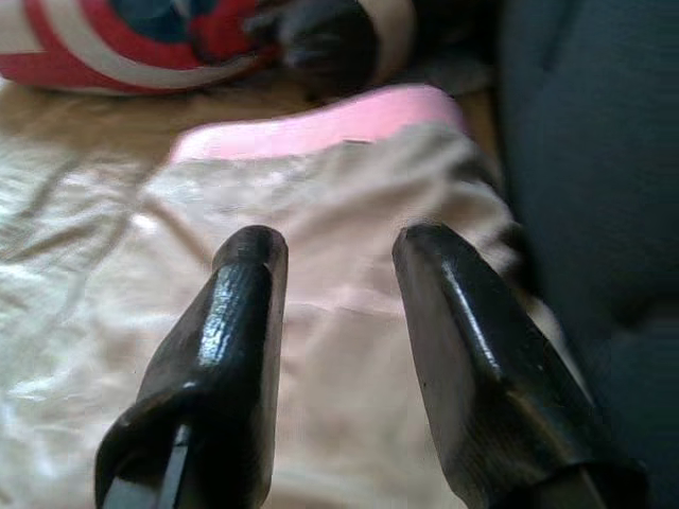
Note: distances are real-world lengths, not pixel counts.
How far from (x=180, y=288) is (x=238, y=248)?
278 millimetres

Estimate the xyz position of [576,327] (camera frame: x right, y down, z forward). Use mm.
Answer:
(146, 48, 261)

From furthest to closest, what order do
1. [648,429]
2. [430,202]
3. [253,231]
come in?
[430,202] → [648,429] → [253,231]

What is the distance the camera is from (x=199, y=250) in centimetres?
36.1

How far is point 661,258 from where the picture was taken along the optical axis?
7.28 inches

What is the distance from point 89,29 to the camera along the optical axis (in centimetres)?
62.5

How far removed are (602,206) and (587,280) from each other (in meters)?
0.045

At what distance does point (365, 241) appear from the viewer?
12.50 inches

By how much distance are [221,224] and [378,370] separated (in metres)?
0.216

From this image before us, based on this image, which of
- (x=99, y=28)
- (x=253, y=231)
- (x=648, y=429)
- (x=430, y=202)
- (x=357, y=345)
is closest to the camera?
(x=253, y=231)

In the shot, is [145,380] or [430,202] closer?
[145,380]

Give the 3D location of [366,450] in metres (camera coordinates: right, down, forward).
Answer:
(0.012, 0.089, 0.187)

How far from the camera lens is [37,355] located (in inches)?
17.77

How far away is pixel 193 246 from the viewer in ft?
1.205

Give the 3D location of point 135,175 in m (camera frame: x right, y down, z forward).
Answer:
(-0.310, -0.111, 0.646)

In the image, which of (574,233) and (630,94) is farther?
(574,233)

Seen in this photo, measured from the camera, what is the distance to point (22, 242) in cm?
56.8

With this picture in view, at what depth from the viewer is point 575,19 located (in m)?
0.301

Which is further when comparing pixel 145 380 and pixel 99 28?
pixel 99 28

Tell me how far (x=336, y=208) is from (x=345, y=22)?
11.64 inches

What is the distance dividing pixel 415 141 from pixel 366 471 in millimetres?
290

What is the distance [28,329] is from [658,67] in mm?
597

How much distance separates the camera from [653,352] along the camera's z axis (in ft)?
0.602
